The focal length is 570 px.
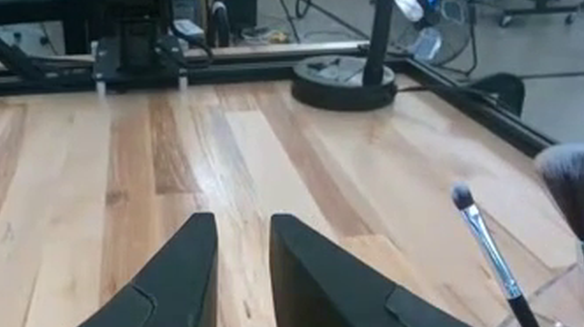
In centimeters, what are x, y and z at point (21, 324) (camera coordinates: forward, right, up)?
(32.9, -16.4, -9.9)

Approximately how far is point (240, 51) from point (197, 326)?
79.4 cm

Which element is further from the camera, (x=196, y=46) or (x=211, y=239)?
(x=196, y=46)

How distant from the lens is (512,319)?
37.2 cm

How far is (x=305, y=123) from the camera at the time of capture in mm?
639

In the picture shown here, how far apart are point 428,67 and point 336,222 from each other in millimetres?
388

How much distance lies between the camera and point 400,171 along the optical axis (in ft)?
1.801

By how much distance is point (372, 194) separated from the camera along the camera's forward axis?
0.508m

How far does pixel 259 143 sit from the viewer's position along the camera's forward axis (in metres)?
0.589

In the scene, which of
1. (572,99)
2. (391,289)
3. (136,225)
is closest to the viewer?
(391,289)

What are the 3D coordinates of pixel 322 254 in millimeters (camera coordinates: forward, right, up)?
(88, 4, -13)

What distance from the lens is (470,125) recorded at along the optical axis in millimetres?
653

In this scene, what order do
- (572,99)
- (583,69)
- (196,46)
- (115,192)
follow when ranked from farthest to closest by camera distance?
1. (583,69)
2. (572,99)
3. (196,46)
4. (115,192)

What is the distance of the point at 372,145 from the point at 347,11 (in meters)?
3.745

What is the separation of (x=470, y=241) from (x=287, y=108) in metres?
0.294

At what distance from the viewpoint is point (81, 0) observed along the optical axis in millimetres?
1041

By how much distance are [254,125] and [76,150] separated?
0.193 meters

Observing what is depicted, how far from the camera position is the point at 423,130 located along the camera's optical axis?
0.638 metres

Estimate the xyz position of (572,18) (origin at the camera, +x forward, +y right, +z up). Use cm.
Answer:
(471.9, 210.5, 111.9)

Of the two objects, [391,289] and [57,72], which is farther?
[57,72]

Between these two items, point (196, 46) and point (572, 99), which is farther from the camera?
point (572, 99)

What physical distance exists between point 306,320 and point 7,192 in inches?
17.91

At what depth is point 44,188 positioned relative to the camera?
476 mm
